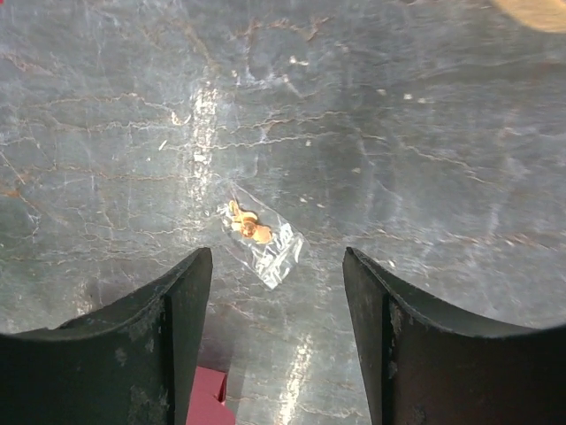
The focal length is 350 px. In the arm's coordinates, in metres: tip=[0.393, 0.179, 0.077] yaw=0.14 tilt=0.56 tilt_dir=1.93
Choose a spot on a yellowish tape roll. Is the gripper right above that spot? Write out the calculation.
Yellowish tape roll: pixel (541, 15)
Going straight down, the gripper lands at: (290, 211)
Gap right in the picture ≈ 0.113 m
Gap up in the picture ≈ 0.097 m
Picture right, in the arm's axes = (cos(yaw), sin(yaw)) = (cos(0.14), sin(0.14)) = (0.990, 0.140)
Picture up, in the arm's axes = (-sin(yaw), cos(yaw)) = (-0.140, 0.990)
Move = gap right × picture right + gap up × picture up = 0.113 × (0.990, 0.140) + 0.097 × (-0.140, 0.990) = (0.098, 0.112) m
New position = tip + move = (0.393, 0.179) + (0.098, 0.112) = (0.491, 0.291) m
Length of the move = √(0.098² + 0.112²) = 0.149 m
Lined up (within 0.02 m)? 0.149 ≥ 0.02, so no
